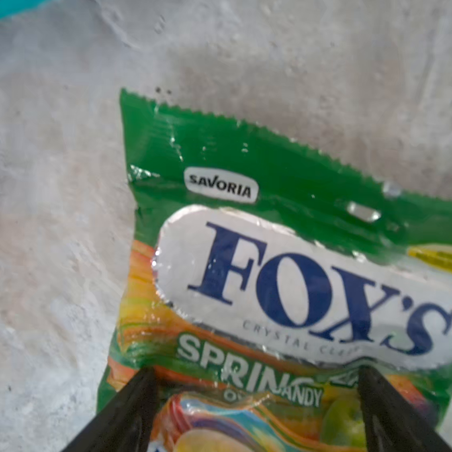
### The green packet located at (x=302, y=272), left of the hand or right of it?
Right

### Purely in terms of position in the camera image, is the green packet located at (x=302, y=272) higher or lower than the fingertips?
Higher

